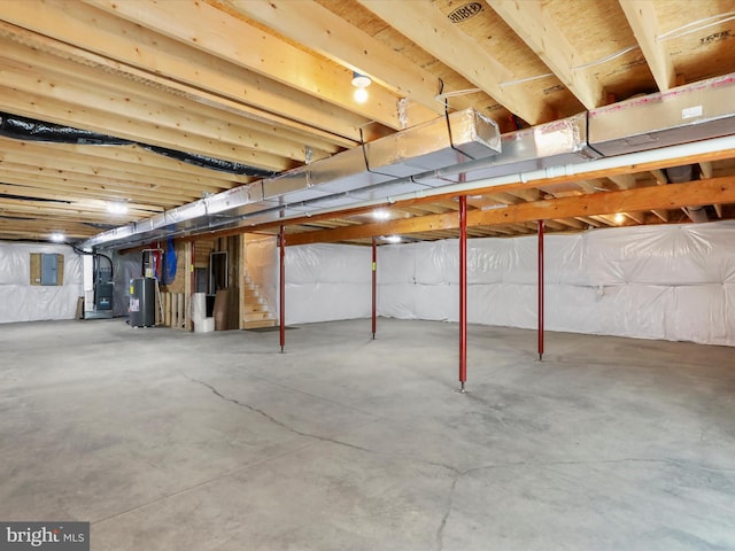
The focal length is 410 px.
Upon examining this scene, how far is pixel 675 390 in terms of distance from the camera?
3.74m

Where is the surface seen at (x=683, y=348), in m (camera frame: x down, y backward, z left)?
(1.05, -5.93, -4.56)

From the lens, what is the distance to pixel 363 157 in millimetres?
2910

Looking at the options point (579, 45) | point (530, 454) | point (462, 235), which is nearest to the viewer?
point (579, 45)

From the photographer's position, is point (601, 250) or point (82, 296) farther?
point (82, 296)

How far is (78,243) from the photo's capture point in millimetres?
10070

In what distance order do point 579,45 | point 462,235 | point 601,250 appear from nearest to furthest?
1. point 579,45
2. point 462,235
3. point 601,250

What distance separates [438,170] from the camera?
3059 millimetres

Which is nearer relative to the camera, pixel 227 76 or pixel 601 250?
pixel 227 76

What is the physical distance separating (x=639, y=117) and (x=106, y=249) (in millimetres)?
11673

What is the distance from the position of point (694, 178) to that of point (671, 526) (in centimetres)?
393

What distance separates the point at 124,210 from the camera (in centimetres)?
532

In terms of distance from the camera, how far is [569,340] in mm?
6707

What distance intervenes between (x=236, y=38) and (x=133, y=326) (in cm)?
820

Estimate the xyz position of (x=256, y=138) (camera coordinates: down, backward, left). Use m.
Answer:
(-1.01, -3.03, 0.82)

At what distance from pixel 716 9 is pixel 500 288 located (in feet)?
23.8

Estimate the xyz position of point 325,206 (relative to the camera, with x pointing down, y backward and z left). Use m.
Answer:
(-0.70, -4.16, 0.42)

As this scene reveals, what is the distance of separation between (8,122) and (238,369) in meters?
2.94

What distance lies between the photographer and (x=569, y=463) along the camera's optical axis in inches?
89.4

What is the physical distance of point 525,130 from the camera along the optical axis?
262 centimetres

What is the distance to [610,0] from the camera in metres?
1.63

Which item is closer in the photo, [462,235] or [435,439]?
[435,439]

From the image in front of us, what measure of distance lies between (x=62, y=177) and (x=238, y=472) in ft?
11.1
